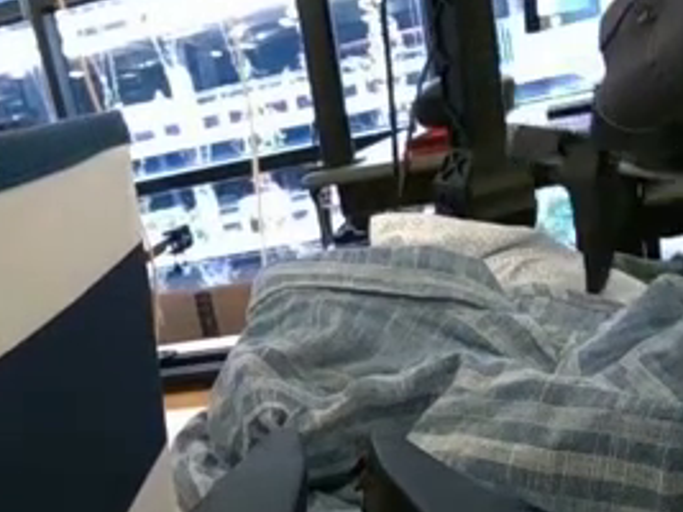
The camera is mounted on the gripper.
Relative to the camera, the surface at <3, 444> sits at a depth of 5.6 inches.
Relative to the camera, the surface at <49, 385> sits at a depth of 6.4 inches.
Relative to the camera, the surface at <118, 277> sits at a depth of 8.5 inches.
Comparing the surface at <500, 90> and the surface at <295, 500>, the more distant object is the surface at <500, 90>.
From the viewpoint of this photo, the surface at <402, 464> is 3.4 inches away.
